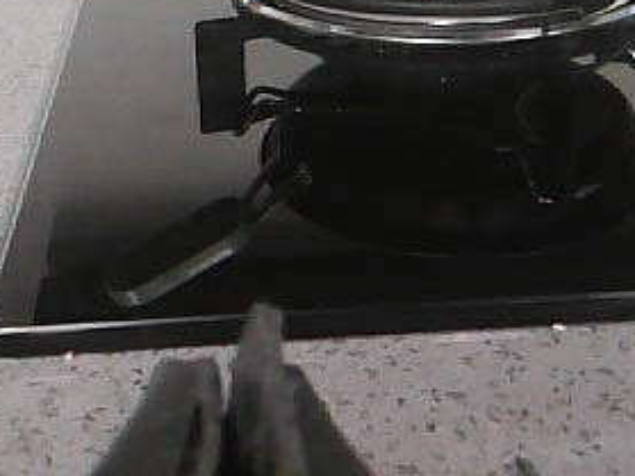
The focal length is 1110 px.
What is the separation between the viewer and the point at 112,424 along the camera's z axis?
0.22 metres

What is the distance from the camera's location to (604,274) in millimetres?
259

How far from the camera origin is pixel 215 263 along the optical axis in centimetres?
26.7

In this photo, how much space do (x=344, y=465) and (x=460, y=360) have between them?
143 millimetres

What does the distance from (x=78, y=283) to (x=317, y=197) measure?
0.224 ft

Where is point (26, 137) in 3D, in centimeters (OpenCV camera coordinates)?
(-9.1, -3.1, 34.1)

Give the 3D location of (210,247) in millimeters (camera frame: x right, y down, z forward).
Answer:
(-26, 2, 273)

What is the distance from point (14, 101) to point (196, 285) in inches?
5.59

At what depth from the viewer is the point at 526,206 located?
11.24 inches

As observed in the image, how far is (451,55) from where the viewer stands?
1.222 ft

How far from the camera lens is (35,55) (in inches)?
15.84

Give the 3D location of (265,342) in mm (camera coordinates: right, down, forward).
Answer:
(-6, 12, 133)

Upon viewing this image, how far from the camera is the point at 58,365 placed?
23.9 centimetres

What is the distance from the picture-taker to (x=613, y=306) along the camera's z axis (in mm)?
251

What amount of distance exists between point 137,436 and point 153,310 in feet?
0.48

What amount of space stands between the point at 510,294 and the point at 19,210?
13.1 centimetres

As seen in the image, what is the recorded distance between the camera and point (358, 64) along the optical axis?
37.1 cm
